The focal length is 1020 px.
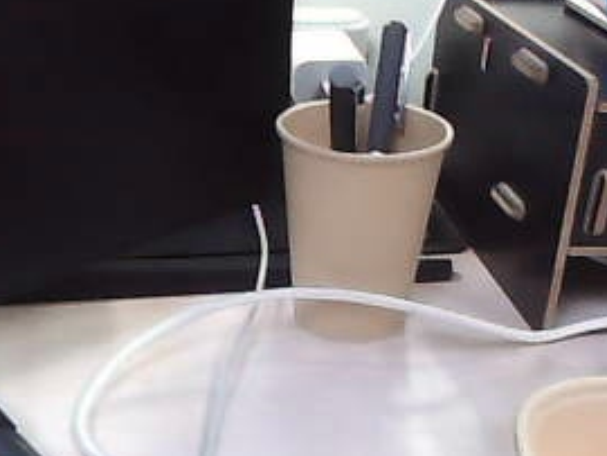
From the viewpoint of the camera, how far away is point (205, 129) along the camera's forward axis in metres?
0.428

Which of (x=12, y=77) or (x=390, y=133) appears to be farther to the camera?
(x=390, y=133)

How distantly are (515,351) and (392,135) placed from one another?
112 millimetres

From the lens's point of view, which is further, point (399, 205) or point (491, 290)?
point (491, 290)

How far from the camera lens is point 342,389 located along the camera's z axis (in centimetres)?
42.3

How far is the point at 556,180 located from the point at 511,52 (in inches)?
3.06

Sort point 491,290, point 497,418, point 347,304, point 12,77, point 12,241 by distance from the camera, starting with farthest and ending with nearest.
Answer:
point 491,290
point 347,304
point 497,418
point 12,241
point 12,77

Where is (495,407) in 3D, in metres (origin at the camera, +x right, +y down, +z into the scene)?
(0.079, 0.074, 0.416)

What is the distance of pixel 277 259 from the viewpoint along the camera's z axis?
506 mm

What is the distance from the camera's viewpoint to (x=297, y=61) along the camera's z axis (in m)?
0.564

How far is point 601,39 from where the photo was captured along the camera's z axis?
50.4 cm

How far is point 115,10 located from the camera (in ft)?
1.232

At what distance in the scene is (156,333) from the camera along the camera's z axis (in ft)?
1.427

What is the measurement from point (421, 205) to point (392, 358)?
69 millimetres

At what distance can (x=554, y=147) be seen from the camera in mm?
452

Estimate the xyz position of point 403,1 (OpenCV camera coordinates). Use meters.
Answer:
(0.060, -0.136, 0.637)

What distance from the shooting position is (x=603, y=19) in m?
0.525

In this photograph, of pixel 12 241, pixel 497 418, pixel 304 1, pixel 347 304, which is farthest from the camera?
pixel 304 1

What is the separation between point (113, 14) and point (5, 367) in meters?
0.157

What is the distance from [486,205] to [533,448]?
0.219 meters

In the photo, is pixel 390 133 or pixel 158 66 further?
pixel 390 133

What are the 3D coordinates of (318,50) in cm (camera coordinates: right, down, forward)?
(0.8, -9.8, 57.9)

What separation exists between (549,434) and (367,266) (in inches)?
5.08
